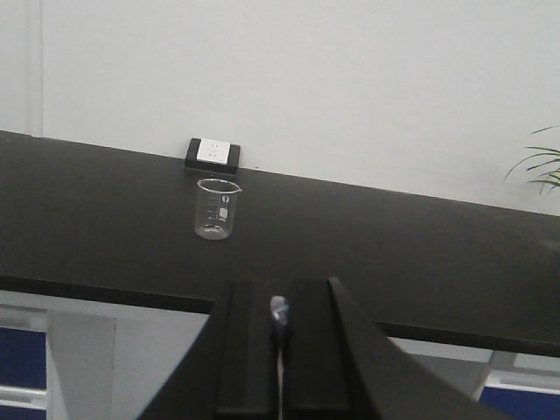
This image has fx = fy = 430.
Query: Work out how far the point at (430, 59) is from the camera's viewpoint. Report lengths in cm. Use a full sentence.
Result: From the viewpoint of this photo, the point at (430, 59) is 122.1 cm away.
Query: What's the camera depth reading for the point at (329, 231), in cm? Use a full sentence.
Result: The scene depth at the point at (329, 231) is 92.6 cm.
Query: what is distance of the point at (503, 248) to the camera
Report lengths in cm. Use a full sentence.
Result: The picture puts the point at (503, 248) at a depth of 101.1 cm.
